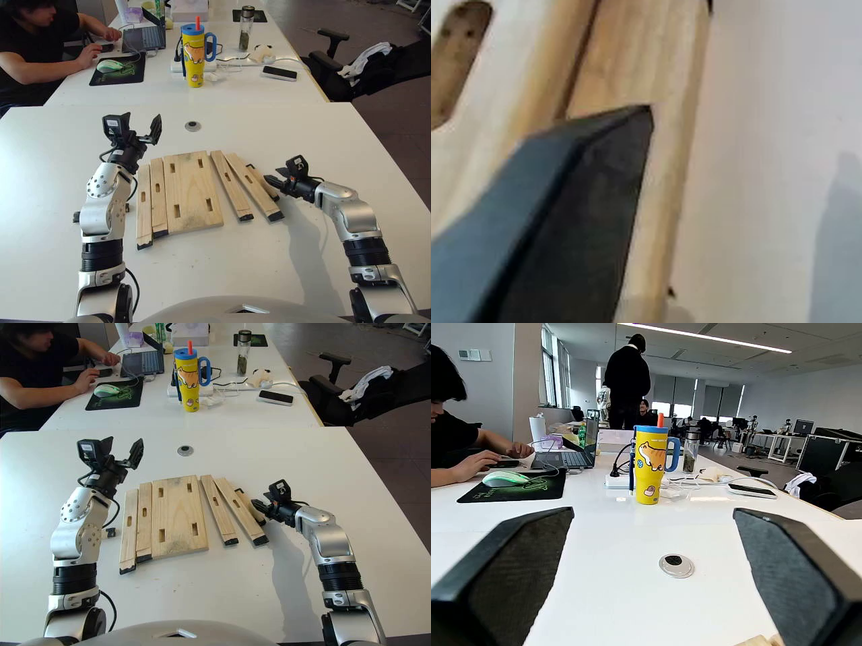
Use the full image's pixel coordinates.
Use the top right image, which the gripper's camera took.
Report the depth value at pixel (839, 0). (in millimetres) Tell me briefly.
Pixel (839, 0) has a depth from the camera of 126 millimetres.
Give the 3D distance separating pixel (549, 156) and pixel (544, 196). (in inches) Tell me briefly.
Straight-line distance, pixel (549, 156) to pixel (544, 196): 0.4 inches.
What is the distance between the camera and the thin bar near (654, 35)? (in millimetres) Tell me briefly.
The thin bar near (654, 35) lies at roughly 122 millimetres from the camera.
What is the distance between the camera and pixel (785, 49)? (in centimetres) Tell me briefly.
Measured from the camera, pixel (785, 49) is 12.4 centimetres away.
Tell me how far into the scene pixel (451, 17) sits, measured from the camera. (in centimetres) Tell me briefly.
Pixel (451, 17) sits 11.9 centimetres from the camera.
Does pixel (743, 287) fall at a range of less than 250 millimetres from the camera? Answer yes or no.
Yes
